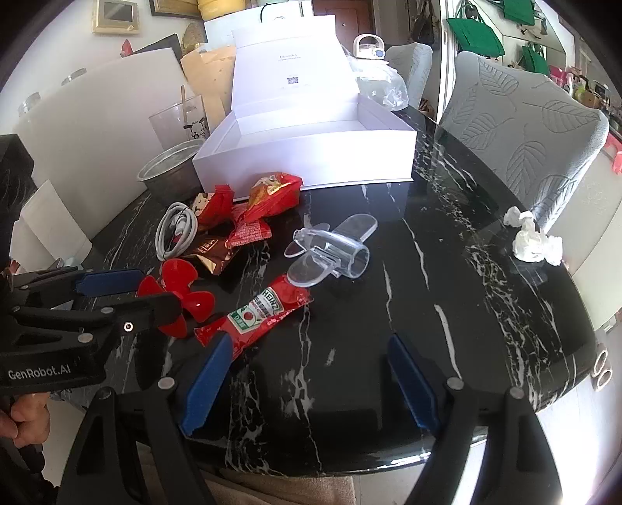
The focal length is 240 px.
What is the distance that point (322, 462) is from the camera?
9.2cm

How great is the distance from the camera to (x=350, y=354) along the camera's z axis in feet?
0.424

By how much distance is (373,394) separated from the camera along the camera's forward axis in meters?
0.113

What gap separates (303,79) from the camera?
32.4cm

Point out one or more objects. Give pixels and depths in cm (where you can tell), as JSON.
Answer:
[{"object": "open white box", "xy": [311, 152], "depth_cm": 20.1}, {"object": "red plastic fan propeller", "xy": [183, 295]}, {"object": "coiled white cable", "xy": [175, 229]}, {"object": "crumpled tissue", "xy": [533, 241]}, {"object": "grey chair", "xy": [517, 132]}, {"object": "clear cup", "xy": [181, 124]}]

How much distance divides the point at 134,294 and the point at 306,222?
0.172 meters

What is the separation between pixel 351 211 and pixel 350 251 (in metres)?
0.072

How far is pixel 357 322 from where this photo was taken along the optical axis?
0.141m

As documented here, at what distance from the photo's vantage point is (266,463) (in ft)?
0.307

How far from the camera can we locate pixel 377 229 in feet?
0.617

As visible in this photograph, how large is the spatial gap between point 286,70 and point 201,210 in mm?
346

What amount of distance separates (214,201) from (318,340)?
139 millimetres

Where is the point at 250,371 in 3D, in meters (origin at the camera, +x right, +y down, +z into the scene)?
(-0.035, 0.060, 0.128)

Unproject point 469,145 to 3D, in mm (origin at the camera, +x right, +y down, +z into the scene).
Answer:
(354, -276, 391)

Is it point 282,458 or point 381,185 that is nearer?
point 282,458

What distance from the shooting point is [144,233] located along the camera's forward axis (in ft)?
0.751

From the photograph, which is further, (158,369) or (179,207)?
(179,207)

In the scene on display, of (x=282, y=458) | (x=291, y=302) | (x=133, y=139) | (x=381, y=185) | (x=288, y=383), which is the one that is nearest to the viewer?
(x=282, y=458)
